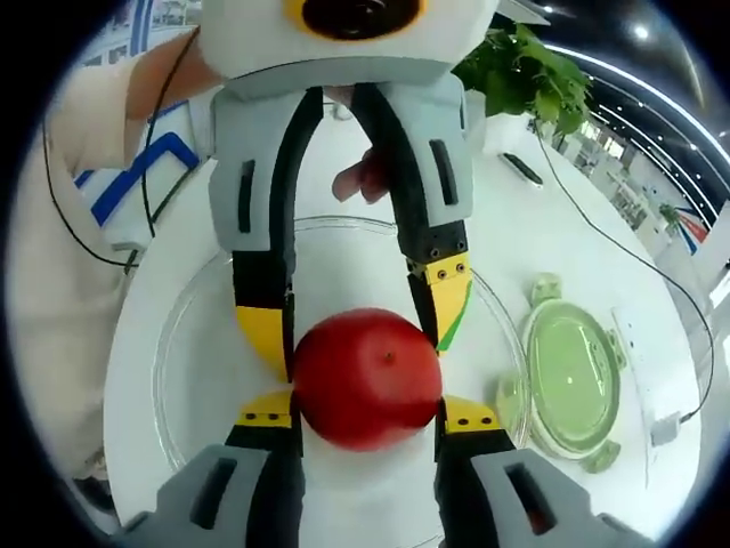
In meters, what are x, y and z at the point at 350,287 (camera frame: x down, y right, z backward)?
(0.003, -0.022, -0.185)

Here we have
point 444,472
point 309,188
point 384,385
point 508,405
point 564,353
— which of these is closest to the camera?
point 444,472

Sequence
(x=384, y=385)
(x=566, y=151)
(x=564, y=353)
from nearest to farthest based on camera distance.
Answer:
1. (x=384, y=385)
2. (x=564, y=353)
3. (x=566, y=151)

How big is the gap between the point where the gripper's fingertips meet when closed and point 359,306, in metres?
0.067

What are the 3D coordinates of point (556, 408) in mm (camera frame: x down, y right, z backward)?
(104, 147, -141)

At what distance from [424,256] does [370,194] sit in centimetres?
4.4

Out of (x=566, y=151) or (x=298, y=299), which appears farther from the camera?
(x=566, y=151)

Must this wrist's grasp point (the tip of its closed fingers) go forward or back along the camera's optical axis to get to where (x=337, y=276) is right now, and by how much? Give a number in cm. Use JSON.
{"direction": "forward", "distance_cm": 6.1}

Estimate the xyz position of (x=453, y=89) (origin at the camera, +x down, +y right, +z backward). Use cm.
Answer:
(-7.7, 3.0, -7.0)

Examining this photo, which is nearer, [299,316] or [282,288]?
[282,288]

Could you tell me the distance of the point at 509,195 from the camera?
33.0 cm

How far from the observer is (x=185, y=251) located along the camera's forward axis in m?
0.180

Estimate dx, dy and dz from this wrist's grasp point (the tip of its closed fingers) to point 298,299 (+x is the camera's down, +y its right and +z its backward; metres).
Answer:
(-0.043, -0.071, -0.044)

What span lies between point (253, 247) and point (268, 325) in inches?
1.34

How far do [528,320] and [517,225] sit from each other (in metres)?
0.153

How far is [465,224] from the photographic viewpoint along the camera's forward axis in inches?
10.12

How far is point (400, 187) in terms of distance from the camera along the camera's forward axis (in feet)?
0.319

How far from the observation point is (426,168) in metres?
0.084

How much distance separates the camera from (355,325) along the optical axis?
0.101 m

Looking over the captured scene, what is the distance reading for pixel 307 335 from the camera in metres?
0.110

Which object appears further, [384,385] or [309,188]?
[309,188]

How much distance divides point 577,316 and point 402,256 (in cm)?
20.4

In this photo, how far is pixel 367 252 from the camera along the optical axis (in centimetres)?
20.8

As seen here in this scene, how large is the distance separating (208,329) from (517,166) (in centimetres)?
56.4

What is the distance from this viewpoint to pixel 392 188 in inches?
4.18

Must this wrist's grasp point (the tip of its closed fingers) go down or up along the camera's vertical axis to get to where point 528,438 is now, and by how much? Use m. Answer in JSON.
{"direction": "down", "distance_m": 0.061}

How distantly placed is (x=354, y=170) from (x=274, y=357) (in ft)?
0.327
